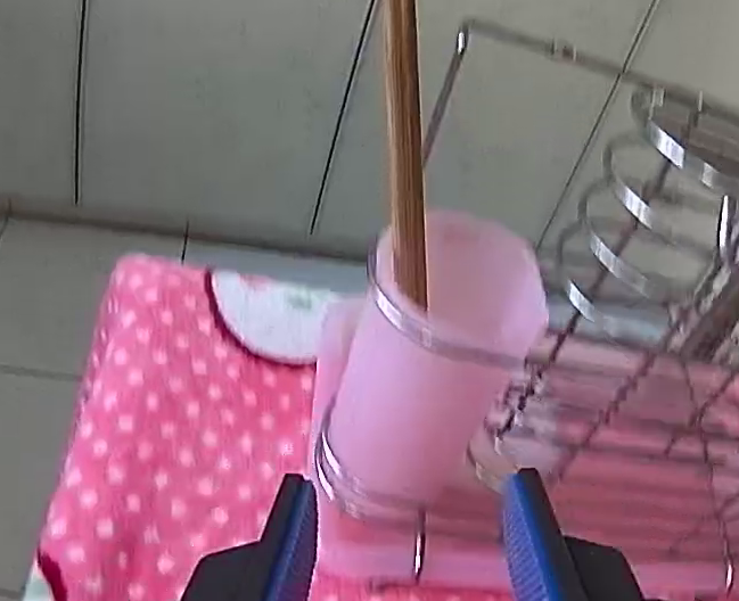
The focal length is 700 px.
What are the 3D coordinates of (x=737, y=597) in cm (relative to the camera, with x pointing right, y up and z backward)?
(22.0, -17.9, -35.4)

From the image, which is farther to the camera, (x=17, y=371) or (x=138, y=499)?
(x=17, y=371)

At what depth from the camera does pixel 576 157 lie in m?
1.114

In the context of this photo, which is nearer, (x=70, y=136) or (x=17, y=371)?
(x=17, y=371)

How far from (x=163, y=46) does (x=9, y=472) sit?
2.020ft

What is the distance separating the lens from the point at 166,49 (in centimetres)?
93.2

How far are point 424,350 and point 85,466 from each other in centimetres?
19.3

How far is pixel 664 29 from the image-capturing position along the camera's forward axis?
3.122 feet

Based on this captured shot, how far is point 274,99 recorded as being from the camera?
3.299ft

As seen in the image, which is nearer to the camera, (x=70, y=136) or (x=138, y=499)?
(x=138, y=499)

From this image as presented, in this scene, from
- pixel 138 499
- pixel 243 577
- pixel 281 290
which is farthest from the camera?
pixel 281 290

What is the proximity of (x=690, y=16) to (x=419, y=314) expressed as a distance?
965mm

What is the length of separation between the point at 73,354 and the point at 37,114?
374 millimetres

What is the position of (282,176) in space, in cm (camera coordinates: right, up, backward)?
(-13.9, 19.7, -110.7)

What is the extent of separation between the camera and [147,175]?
3.540ft

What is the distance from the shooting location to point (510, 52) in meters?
0.978

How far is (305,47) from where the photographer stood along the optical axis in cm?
95.3

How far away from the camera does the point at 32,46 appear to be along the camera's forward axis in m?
0.897

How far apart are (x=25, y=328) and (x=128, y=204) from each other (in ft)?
0.895

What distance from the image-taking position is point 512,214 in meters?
1.193

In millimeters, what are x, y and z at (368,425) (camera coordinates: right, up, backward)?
(-1, -47, -265)

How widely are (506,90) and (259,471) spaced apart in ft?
2.730

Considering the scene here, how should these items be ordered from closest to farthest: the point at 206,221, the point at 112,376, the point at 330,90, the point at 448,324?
the point at 448,324, the point at 112,376, the point at 330,90, the point at 206,221
